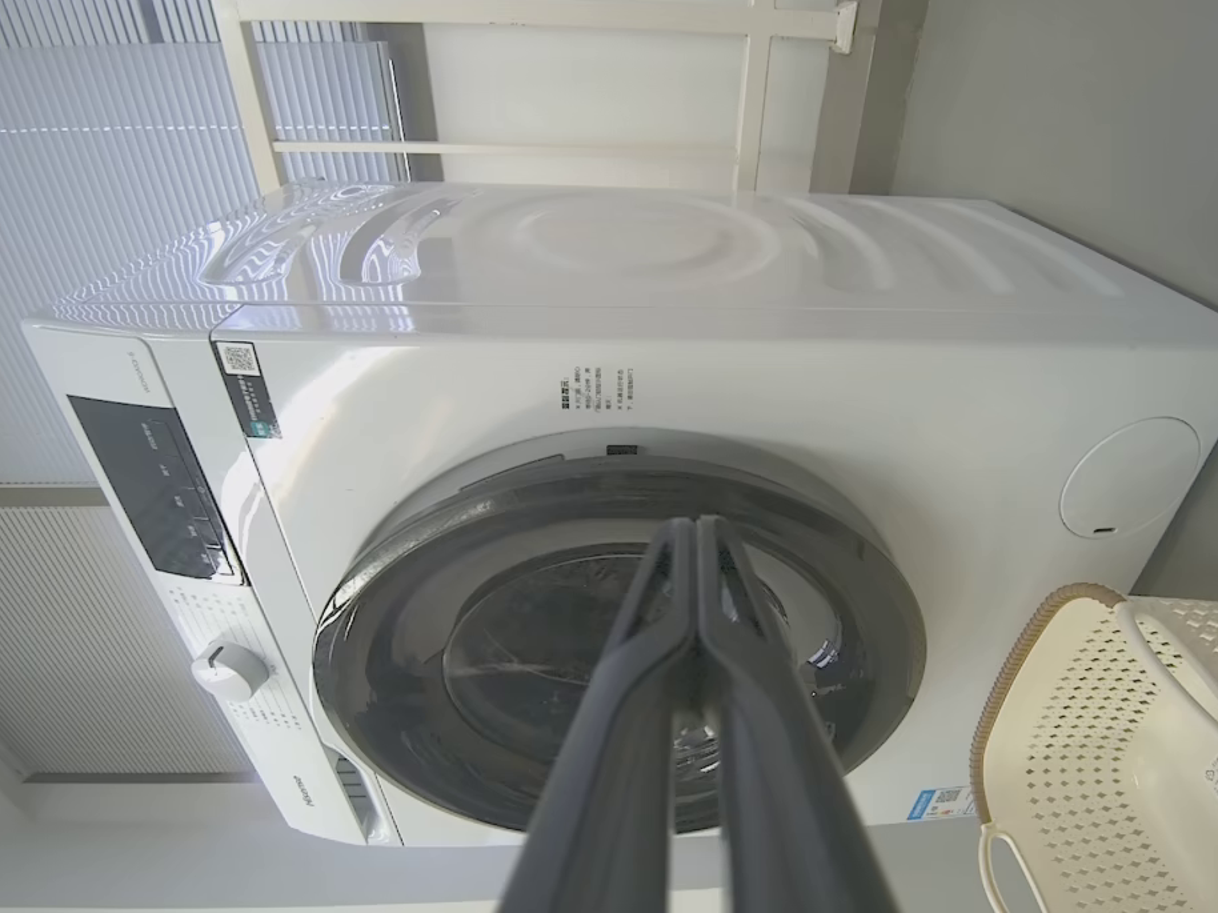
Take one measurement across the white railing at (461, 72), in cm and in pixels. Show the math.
True size ≈ 73.9 cm
Opposite edges: (228, 72), (768, 72)
Apparent size = 768 - 228 = 540 px
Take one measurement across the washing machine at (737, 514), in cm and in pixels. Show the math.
True size ≈ 74.8 cm
Opposite edges: (116, 514), (1173, 514)
Apparent size = 1173 - 116 = 1057 px
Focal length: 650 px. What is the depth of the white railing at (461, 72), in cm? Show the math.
Depth = focal length × true size / apparent size = 650 × 73.9 / 540 = 89.0 cm
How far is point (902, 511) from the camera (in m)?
0.466
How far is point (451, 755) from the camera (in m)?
0.515
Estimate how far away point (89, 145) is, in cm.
91.0
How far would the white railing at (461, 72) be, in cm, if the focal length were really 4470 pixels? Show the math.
Depth = focal length × true size / apparent size = 4470 × 73.9 / 540 = 611.7 cm
